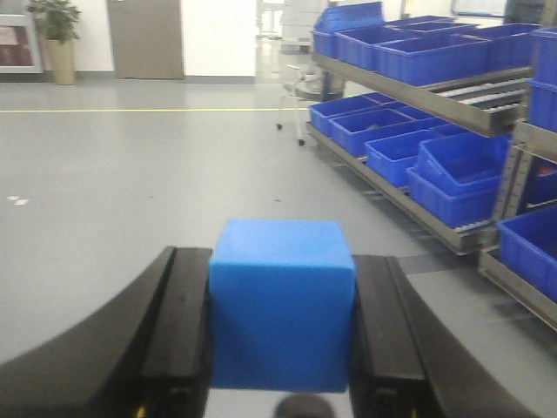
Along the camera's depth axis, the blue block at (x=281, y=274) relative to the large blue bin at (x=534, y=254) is closer.
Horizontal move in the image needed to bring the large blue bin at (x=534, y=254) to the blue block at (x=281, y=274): left.
